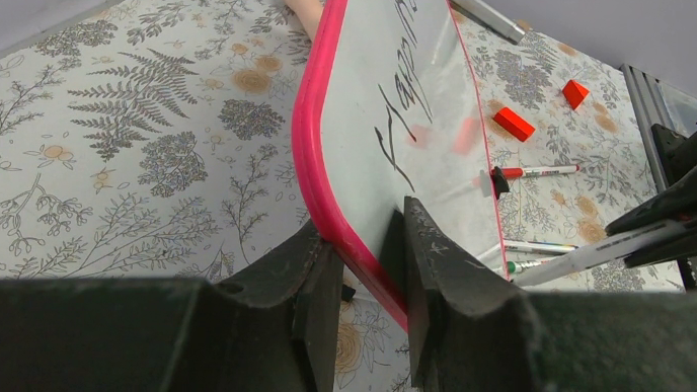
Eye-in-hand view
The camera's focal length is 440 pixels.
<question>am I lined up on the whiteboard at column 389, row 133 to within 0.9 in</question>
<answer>yes</answer>
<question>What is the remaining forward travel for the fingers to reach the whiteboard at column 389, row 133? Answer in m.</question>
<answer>Looks like 0.028 m.</answer>
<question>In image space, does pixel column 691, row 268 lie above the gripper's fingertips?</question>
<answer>No.</answer>
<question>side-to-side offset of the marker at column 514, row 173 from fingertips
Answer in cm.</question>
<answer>I'd say 15.7 cm to the right.</answer>
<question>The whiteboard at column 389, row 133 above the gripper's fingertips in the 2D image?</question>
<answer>Yes.</answer>
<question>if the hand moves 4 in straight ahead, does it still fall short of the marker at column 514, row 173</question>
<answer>yes</answer>
